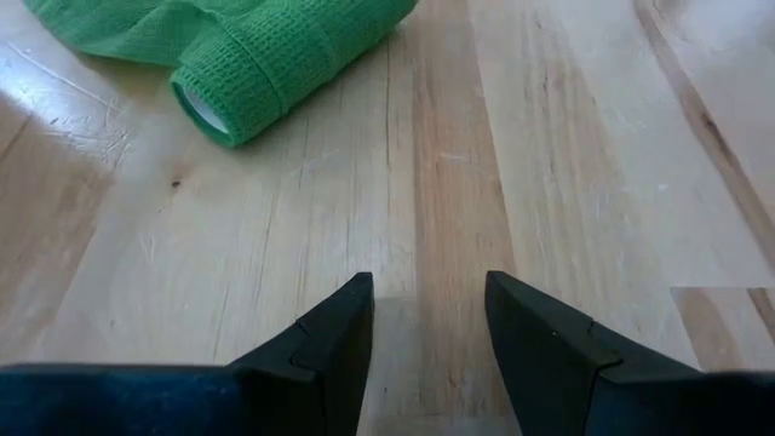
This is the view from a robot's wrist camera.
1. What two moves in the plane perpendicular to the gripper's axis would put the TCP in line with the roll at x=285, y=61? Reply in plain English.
It's 4.6 cm to the left and 6.1 cm up in the gripper's frame.
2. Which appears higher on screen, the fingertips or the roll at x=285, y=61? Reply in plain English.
In the photo, the roll at x=285, y=61 appears higher than the fingertips.
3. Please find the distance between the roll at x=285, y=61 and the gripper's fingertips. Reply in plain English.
The roll at x=285, y=61 is 9.0 cm away.
